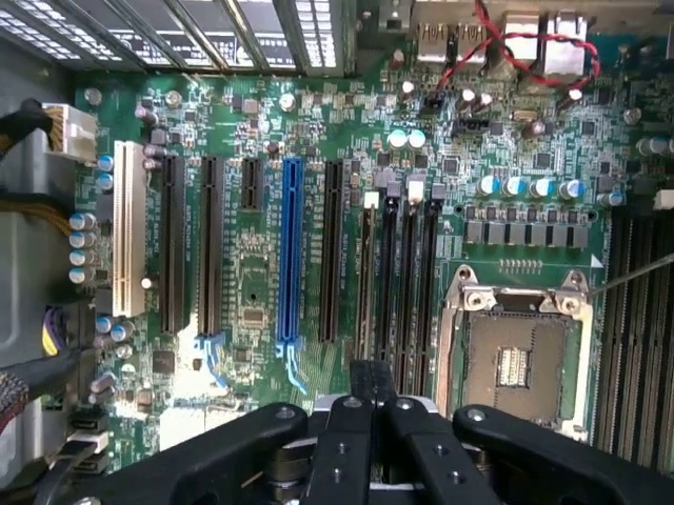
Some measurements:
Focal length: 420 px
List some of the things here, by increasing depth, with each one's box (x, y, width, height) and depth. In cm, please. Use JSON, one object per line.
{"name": "cylindrical capacitor", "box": [556, 88, 26, 25], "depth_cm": 19.2}
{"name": "cylindrical capacitor", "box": [559, 179, 25, 21], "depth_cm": 20.0}
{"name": "cylindrical capacitor", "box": [529, 178, 24, 20], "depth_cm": 20.1}
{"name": "cylindrical capacitor", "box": [501, 177, 23, 20], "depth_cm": 20.1}
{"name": "black memory slot", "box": [376, 197, 22, 164], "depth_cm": 20.1}
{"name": "white expansion slot", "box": [112, 141, 34, 176], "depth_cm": 20.1}
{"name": "cylindrical capacitor", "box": [636, 137, 33, 19], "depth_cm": 20.2}
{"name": "cylindrical capacitor", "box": [476, 175, 23, 21], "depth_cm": 20.2}
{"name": "cylindrical capacitor", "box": [135, 105, 23, 21], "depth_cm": 20.3}
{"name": "black expansion slot", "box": [319, 160, 25, 182], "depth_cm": 20.5}
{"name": "black memory slot", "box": [159, 155, 27, 180], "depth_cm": 20.9}
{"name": "cylindrical capacitor", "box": [68, 213, 29, 18], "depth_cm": 20.9}
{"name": "cylindrical capacitor", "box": [68, 231, 29, 18], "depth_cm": 20.9}
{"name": "cylindrical capacitor", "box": [68, 249, 28, 17], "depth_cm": 21.0}
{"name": "black expansion slot", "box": [198, 157, 26, 179], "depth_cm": 21.0}
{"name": "cylindrical capacitor", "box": [68, 266, 28, 18], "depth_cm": 21.0}
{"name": "black memory slot", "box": [394, 202, 25, 193], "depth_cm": 21.1}
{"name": "black memory slot", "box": [413, 200, 28, 196], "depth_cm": 21.2}
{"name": "cylindrical capacitor", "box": [110, 320, 25, 22], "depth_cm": 21.3}
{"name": "cylindrical capacitor", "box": [90, 371, 27, 22], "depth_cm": 21.9}

